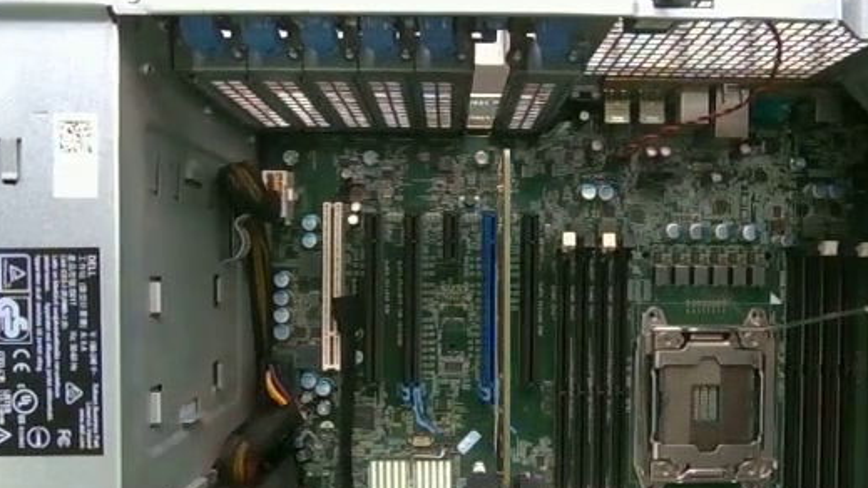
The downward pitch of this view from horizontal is 83 deg.
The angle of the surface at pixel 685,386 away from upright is 84 deg.
